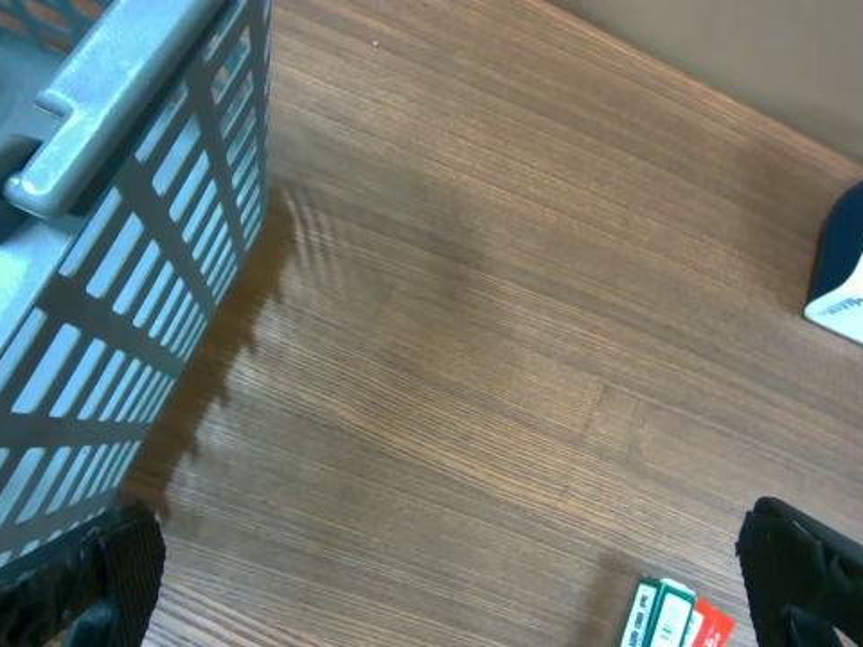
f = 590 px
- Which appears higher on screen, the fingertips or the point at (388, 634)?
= the fingertips
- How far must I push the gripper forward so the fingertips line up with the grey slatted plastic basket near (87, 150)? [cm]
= 5.1
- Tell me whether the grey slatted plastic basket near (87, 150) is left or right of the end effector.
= left
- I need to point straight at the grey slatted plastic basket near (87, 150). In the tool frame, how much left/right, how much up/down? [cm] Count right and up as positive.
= -7.4, 5.2
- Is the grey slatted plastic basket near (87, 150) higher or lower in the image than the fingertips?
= higher
